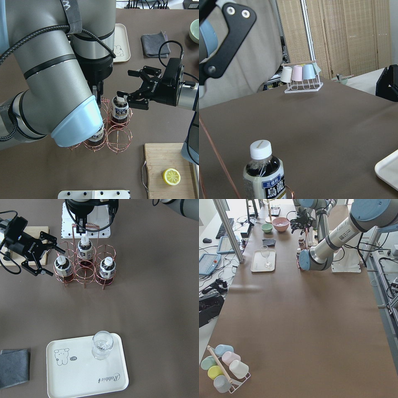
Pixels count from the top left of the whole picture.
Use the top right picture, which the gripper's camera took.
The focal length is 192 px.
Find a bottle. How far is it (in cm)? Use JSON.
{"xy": [262, 175], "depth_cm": 31.0}
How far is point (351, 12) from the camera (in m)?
2.117
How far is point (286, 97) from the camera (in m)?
1.137
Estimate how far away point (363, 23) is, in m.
2.215
